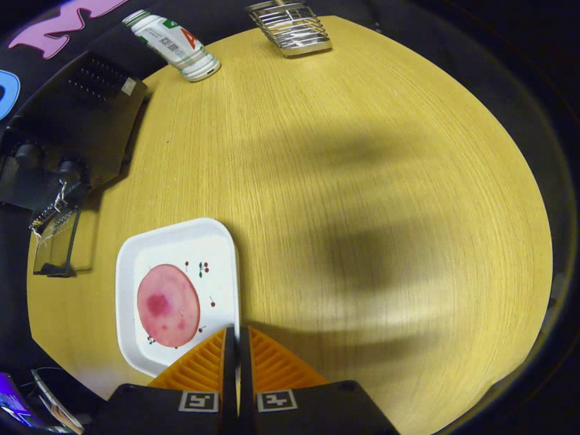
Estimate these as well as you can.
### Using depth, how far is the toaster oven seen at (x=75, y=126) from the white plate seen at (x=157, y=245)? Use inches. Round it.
8 inches.

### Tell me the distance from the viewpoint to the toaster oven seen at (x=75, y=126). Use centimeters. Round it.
17 centimeters.

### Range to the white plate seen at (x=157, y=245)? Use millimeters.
189 millimeters.

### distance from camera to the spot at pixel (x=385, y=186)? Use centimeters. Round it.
16 centimeters.

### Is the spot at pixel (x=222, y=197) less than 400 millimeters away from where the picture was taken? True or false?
True.

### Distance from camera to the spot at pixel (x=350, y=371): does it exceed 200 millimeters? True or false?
False.

